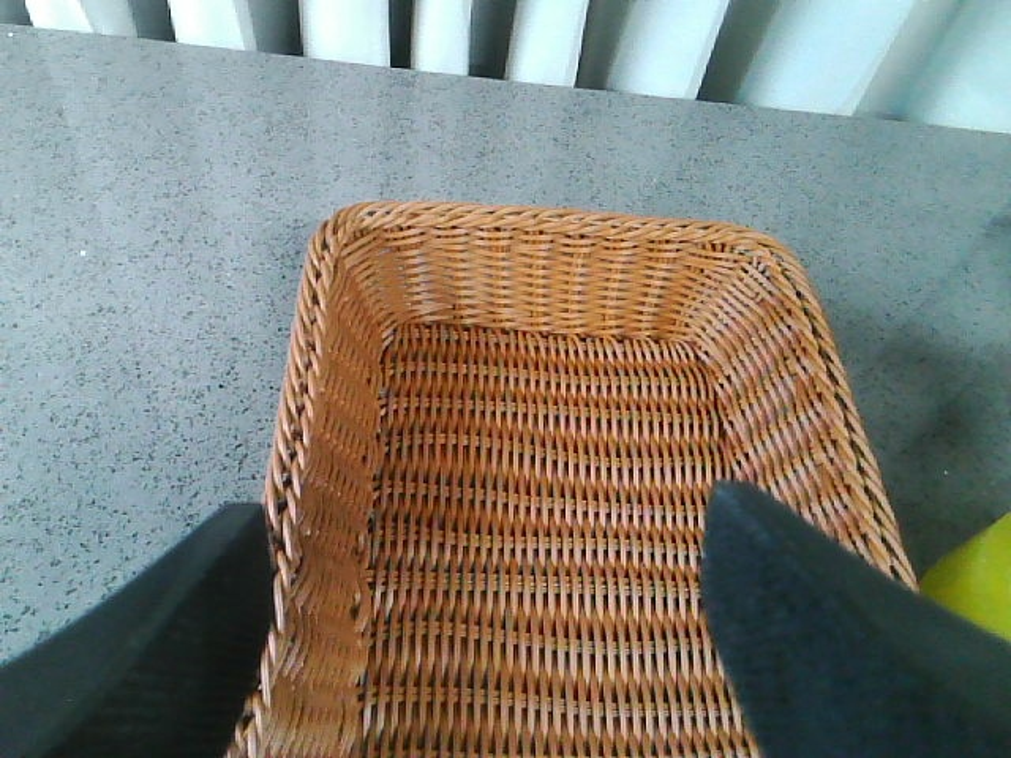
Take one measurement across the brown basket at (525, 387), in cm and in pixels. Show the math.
Physical size ≈ 24.5 cm
Opposite edges: (270, 477), (882, 493)
Size in the image = sqrt((882 - 270)^2 + (493 - 477)^2) = 612 px
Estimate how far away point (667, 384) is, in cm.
40.5
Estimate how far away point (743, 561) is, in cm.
9.8
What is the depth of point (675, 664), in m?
0.321
